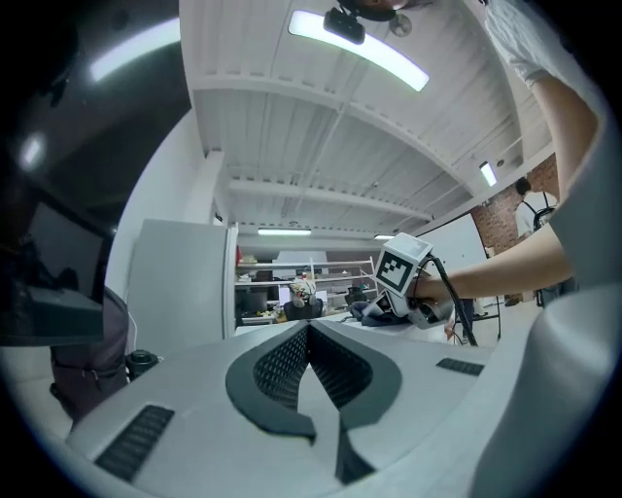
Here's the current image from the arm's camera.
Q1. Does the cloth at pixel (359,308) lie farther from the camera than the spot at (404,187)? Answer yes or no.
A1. No

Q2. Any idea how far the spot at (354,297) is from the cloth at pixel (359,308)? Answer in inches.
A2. Best guess: 105.1 in.

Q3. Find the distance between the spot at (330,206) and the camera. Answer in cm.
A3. Approximately 320.8 cm.

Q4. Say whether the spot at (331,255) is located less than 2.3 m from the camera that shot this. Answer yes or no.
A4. No

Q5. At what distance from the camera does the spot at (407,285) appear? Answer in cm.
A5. 19.2 cm from the camera.

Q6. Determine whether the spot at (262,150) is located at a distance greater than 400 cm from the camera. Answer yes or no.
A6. No

